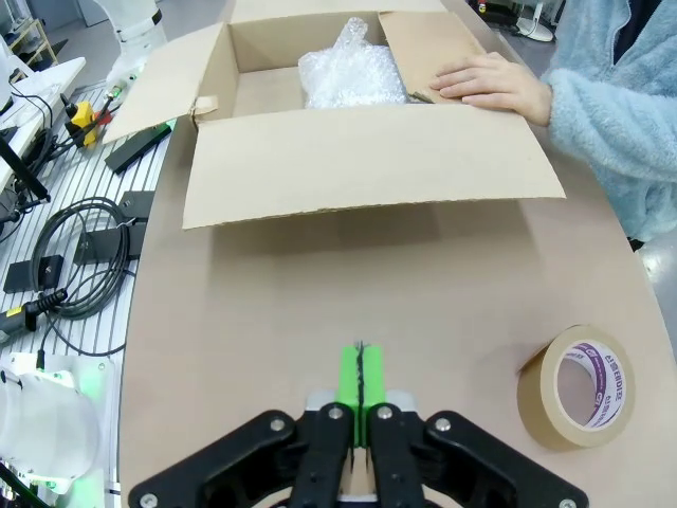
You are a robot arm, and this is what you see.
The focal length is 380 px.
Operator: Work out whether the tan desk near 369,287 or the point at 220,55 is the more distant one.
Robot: The point at 220,55.
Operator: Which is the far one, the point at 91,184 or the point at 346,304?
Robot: The point at 91,184.
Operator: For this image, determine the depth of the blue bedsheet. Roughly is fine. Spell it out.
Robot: Not in view.
